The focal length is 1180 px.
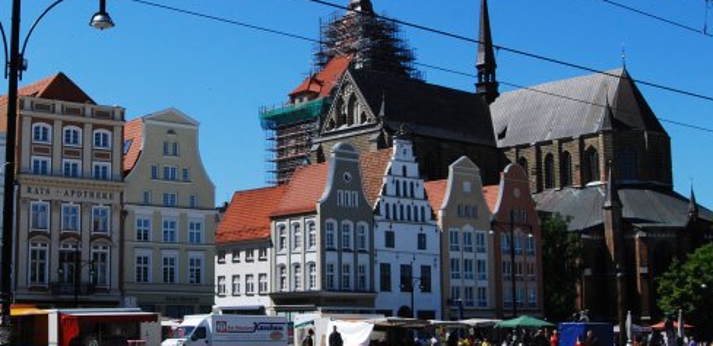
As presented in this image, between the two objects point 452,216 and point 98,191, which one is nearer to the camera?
point 98,191

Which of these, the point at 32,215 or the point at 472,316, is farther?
the point at 472,316

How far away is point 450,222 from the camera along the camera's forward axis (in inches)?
2919

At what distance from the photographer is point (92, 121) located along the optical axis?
5811 centimetres

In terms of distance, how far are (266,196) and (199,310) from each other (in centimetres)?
1183

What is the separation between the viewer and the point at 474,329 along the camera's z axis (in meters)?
69.3

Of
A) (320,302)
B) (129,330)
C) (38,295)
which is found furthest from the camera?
(320,302)

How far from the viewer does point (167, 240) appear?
61.2 meters

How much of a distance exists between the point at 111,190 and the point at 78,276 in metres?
6.63

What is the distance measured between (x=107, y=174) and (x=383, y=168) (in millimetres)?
19114

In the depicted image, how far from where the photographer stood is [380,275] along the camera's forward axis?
68.8 m

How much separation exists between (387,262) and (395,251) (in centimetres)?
88

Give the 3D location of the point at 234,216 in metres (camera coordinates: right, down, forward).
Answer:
(-7.53, 2.71, 72.62)

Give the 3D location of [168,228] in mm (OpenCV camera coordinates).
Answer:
(-9814, 2910, 61361)

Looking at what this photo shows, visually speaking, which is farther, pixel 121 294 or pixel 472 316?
pixel 472 316

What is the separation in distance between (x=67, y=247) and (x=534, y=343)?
2295 centimetres

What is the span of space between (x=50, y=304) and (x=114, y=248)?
487 cm

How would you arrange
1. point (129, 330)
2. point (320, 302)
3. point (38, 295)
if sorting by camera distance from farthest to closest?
point (320, 302), point (38, 295), point (129, 330)

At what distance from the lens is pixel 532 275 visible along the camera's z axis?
260 feet

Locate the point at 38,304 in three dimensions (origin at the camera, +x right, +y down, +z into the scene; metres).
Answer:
(-14.89, 6.18, 54.80)

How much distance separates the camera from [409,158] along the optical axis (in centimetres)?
7220

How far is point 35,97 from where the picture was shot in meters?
56.0

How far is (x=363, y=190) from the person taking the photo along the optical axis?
2701 inches
